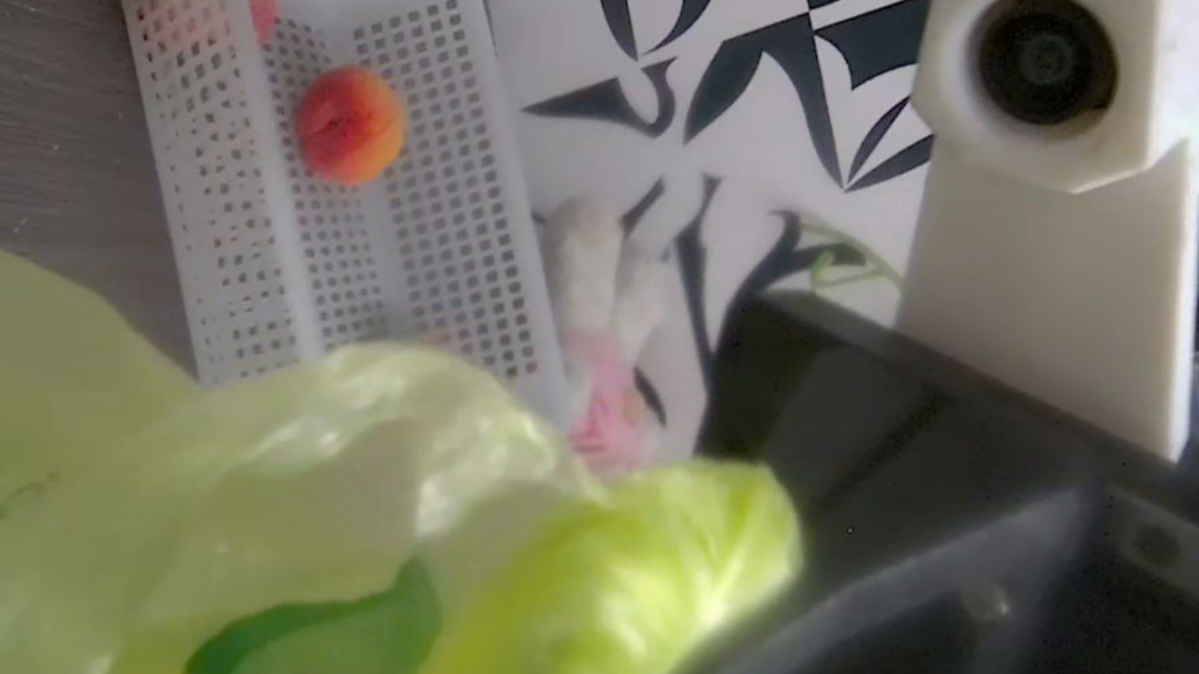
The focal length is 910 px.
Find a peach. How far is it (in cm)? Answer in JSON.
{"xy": [349, 121], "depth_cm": 55.5}
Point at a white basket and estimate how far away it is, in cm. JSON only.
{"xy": [340, 263], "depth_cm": 59.3}
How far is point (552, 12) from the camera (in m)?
0.969
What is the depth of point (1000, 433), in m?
0.139
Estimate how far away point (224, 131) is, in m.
0.418
